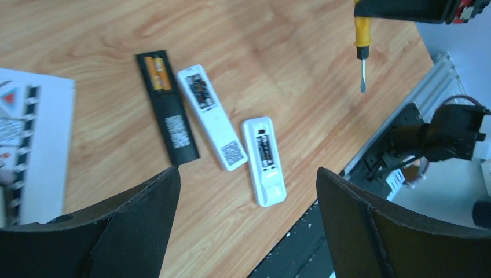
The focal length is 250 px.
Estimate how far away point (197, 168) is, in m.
0.347
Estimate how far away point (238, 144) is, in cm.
35.2
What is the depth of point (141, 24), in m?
0.323
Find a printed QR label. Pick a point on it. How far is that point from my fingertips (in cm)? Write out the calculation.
Where the fingertips would meet: at (247, 170), depth ≈ 14.9 cm
Printed QR label: at (174, 123), depth ≈ 32.1 cm
Ahead = object depth - fingertip depth = 32.1 - 14.9 = 17.2 cm
Right of the fingertips ≈ -9.5 cm
Down from the fingertips ≈ -4.1 cm
Distance = sqrt(ahead^2 + right^2 + down^2) = sqrt(17.2^2 + (-9.5)^2 + (-4.1)^2) = 20.1 cm
